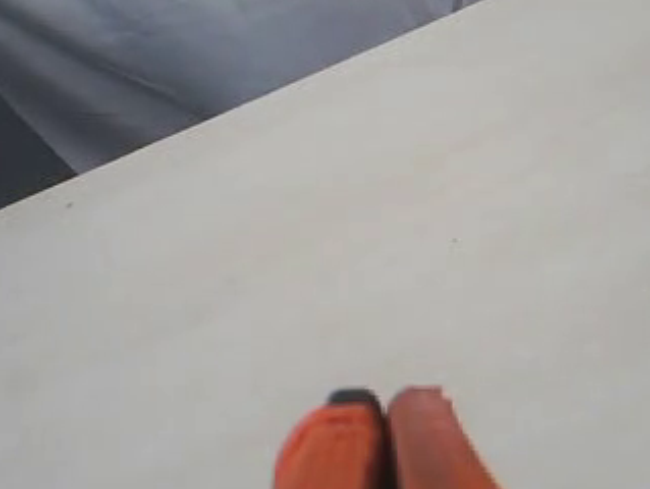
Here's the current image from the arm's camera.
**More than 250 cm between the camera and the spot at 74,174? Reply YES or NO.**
NO

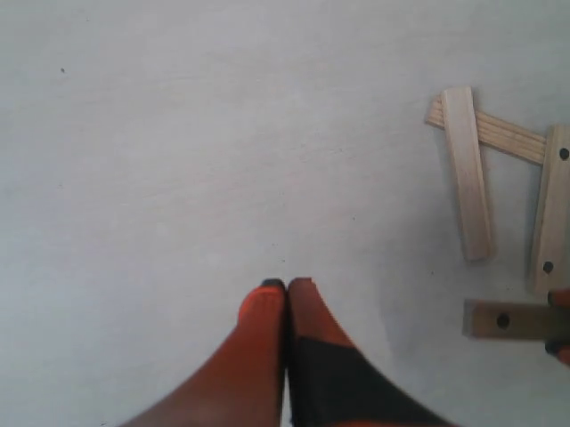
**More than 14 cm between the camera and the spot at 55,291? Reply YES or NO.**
YES

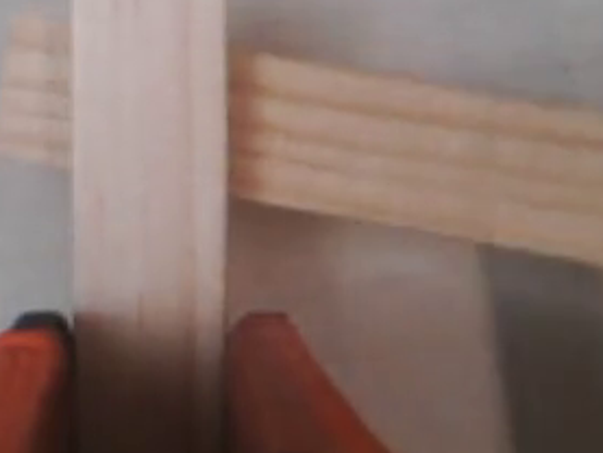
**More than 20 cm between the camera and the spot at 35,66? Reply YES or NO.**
NO

